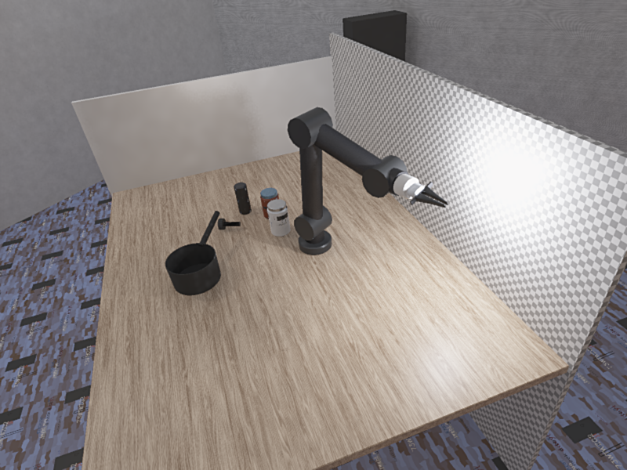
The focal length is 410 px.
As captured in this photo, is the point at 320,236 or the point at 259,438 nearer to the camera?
the point at 259,438

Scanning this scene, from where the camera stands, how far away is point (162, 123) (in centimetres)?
194.2

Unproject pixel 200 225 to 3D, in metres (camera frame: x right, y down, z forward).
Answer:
(-0.475, -0.041, 1.736)

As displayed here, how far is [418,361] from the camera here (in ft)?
3.62

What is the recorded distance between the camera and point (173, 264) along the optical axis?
1447mm

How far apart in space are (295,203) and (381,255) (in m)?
0.52

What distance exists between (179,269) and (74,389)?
0.95 metres

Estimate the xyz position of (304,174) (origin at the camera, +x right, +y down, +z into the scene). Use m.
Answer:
(-0.029, -0.196, 1.335)

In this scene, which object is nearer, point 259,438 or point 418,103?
point 259,438

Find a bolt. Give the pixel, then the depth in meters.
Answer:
(224, 224), 1.675 meters

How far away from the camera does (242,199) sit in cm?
172.1

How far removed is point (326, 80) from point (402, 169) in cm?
105.7

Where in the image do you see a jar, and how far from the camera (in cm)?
[278,218], 156.3 cm

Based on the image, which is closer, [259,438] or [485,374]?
[259,438]

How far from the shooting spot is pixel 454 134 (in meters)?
1.26

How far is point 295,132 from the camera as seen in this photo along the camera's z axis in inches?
48.88

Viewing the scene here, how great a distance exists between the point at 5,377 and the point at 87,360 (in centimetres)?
37.9

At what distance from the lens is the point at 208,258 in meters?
1.50

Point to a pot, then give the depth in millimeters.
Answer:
[193,262], 1509 millimeters

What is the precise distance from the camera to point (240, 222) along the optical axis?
1676mm

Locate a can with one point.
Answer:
(242, 198)
